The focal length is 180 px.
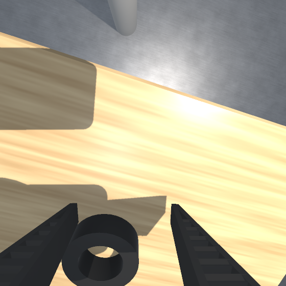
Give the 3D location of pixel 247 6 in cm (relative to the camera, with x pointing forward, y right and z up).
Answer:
(73.0, 43.4, 56.8)

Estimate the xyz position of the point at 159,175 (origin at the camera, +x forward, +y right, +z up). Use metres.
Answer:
(0.128, 0.012, -0.024)

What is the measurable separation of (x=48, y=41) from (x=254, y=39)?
882mm

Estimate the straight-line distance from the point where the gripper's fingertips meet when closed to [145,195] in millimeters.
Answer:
20

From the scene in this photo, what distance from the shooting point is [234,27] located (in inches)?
29.51

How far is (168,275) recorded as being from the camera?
156mm

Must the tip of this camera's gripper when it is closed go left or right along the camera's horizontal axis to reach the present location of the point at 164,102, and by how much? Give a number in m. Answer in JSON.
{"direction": "right", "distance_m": 0.027}

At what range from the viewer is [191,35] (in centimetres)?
75.1

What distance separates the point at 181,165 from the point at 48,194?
10.0 centimetres

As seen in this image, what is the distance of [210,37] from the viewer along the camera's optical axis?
75.7 centimetres

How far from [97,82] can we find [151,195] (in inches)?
3.48

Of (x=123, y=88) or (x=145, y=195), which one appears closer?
(x=123, y=88)

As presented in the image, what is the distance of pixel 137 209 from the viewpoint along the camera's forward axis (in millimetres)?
135

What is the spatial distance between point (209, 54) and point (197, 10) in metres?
0.18

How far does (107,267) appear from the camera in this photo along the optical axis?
13.9 centimetres

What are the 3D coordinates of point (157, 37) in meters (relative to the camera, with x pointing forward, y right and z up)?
(0.749, 0.064, 0.449)

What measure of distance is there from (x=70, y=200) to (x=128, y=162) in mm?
53

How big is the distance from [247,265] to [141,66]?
77.3cm

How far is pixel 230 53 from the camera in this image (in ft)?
2.55

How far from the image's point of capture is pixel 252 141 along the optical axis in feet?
0.41

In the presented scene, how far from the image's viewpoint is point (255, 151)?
4.97 inches

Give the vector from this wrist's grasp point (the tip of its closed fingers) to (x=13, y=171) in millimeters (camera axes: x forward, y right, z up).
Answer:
(2, -78, 28)
